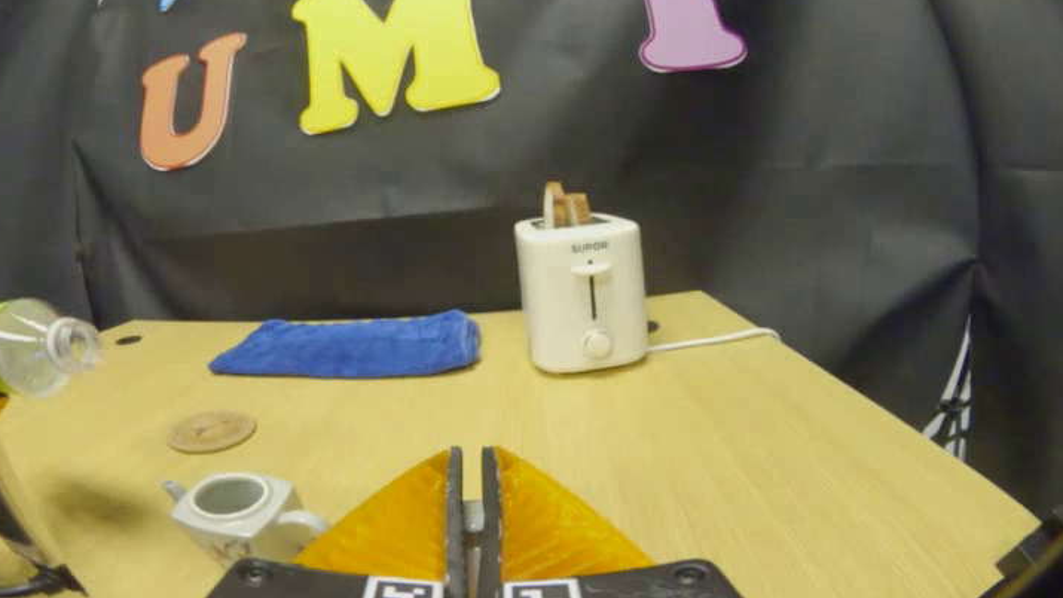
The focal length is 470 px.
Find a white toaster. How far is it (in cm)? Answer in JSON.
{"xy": [582, 293], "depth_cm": 45.2}
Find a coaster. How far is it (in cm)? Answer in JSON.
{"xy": [213, 430], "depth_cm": 36.0}
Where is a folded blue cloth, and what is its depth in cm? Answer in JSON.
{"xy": [350, 344], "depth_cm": 57.4}
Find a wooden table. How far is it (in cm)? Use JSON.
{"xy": [714, 441], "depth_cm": 28.9}
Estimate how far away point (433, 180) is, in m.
0.72
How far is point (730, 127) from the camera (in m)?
0.59
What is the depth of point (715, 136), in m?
0.60
